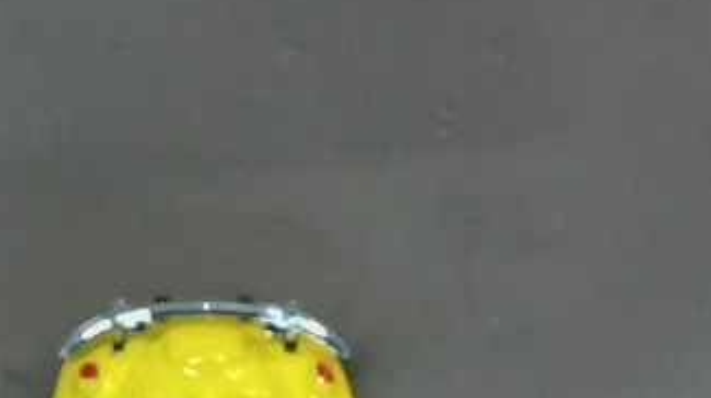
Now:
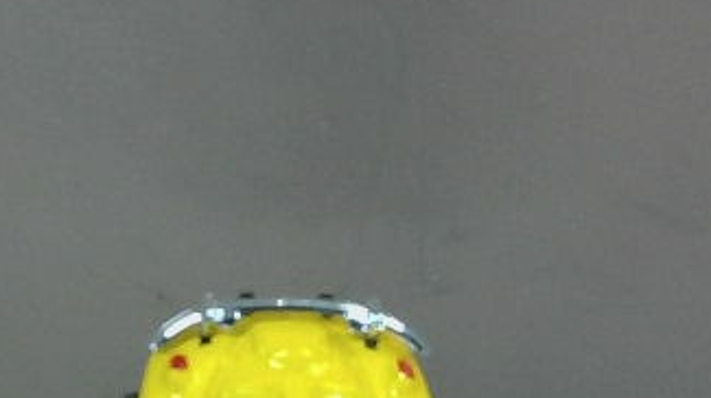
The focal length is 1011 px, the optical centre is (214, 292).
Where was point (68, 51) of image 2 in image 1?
out of view
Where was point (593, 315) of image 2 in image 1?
out of view
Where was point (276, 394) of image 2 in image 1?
moved
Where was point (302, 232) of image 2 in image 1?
[258, 250]
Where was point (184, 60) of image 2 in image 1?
out of view
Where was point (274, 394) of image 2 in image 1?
moved
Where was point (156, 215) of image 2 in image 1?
out of view
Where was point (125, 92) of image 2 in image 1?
out of view
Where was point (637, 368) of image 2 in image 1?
out of view
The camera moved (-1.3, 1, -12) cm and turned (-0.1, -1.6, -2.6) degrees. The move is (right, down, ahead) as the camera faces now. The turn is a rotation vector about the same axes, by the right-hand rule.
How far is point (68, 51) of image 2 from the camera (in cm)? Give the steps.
Same point in image 1: out of view, so can't triangulate
Depth by eye ≈ 26.3 cm
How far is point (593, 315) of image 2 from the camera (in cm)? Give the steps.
Same point in image 1: out of view, so can't triangulate
Depth by eye ≈ 28.0 cm
